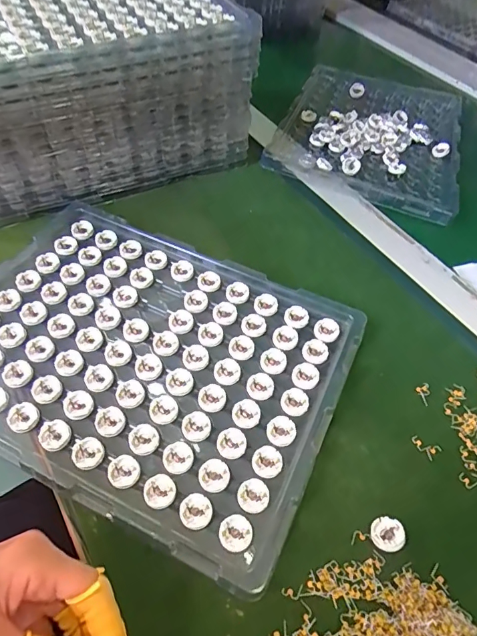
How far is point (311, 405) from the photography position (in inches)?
14.41

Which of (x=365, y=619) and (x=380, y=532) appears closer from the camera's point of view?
(x=365, y=619)

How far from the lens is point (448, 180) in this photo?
59.1 centimetres

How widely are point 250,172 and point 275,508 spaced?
0.41 m

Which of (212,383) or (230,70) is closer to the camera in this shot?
(212,383)

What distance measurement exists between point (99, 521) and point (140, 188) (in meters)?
0.38

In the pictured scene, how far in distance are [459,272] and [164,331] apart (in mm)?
346

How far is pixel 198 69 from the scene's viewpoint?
447 mm

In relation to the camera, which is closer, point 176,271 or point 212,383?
point 212,383

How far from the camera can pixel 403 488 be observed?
0.34 m

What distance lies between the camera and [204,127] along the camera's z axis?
510mm

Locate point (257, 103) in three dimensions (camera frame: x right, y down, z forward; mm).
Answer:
(42, -479, 959)

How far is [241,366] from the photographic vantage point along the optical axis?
0.38m

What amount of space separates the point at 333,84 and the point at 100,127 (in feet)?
1.57

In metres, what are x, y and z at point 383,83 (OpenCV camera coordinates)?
(0.255, -0.412, 0.755)

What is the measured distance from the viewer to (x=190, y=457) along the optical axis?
332 millimetres

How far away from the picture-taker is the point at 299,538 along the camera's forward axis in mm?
310

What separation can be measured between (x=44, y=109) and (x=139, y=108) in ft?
0.31

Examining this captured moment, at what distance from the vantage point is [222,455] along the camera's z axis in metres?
0.34

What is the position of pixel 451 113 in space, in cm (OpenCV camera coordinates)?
(35.9, -34.4, 72.5)

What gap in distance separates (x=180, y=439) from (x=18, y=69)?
1.142 ft

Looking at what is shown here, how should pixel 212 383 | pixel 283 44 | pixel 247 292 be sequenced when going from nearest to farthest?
pixel 212 383 < pixel 247 292 < pixel 283 44

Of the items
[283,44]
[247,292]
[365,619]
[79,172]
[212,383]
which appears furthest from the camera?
[283,44]
